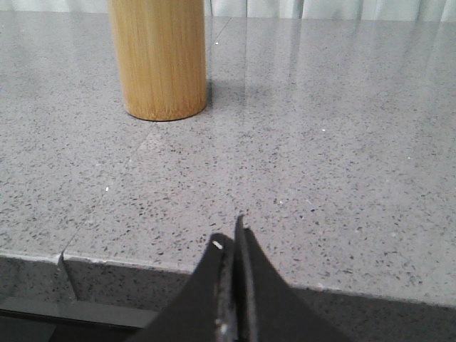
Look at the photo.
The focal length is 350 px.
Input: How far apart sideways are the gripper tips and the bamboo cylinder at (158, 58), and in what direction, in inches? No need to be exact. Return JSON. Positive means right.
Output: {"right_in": -2}
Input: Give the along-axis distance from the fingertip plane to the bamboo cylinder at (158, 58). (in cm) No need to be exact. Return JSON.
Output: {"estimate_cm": 20}
